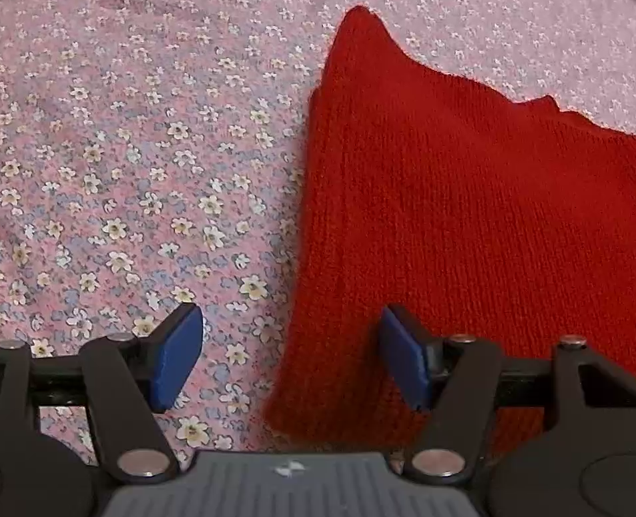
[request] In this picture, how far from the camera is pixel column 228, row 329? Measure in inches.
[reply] The depth is 8.1 inches.
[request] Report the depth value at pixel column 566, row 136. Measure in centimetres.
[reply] Looks like 27.9 centimetres.
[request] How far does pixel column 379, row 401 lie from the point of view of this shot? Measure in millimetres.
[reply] It's roughly 164 millimetres from the lens.
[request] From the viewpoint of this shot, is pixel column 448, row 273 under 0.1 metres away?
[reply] no
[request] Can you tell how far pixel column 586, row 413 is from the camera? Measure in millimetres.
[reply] That's 71 millimetres.
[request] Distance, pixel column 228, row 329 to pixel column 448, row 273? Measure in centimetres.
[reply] I get 9.2 centimetres.
